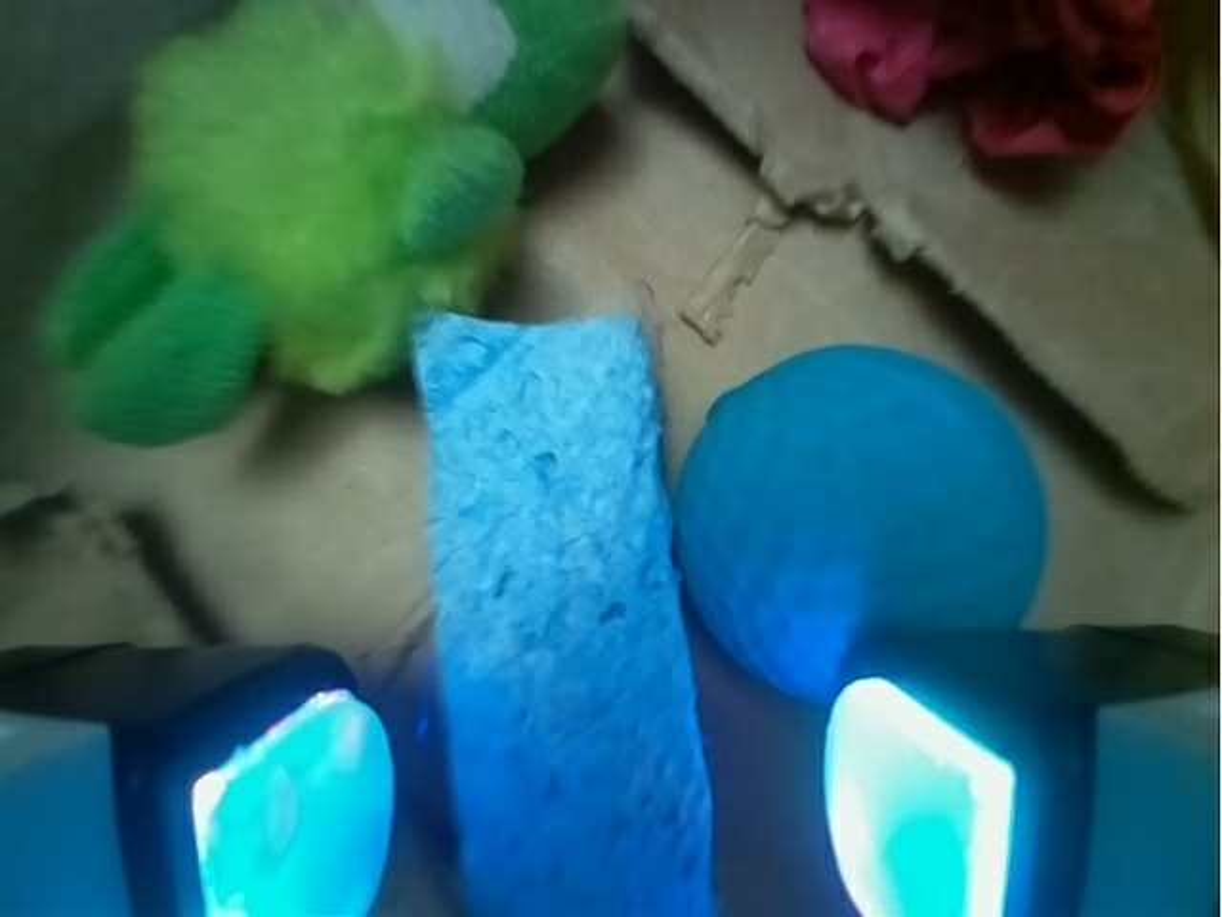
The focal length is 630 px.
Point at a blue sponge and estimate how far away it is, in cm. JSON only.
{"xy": [556, 612], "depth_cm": 6.1}
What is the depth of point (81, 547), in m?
0.074
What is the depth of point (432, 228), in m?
0.062
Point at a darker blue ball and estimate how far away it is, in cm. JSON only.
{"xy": [863, 501], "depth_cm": 5.8}
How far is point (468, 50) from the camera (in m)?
0.063
